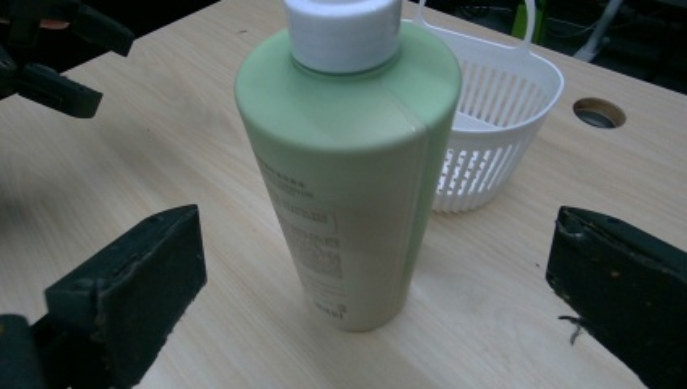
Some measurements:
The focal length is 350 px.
| the spot at pixel (221, 17) distance from viewpoint | 0.538 m |
| the spot at pixel (379, 292) compared to the spot at pixel (543, 282), nearer | The spot at pixel (379, 292) |
| camera depth of the spot at pixel (430, 310) | 0.250 m |
